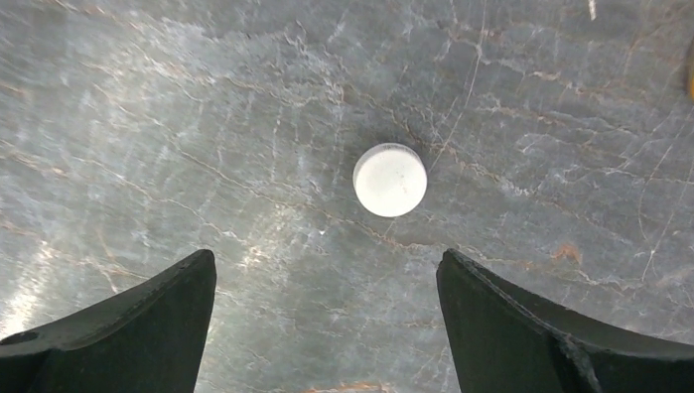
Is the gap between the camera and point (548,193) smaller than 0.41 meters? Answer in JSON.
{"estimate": true}
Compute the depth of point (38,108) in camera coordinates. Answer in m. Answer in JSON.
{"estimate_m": 0.221}
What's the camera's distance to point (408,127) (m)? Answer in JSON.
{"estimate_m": 0.234}
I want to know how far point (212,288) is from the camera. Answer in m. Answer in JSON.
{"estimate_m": 0.142}
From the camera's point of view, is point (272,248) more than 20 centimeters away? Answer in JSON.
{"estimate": true}
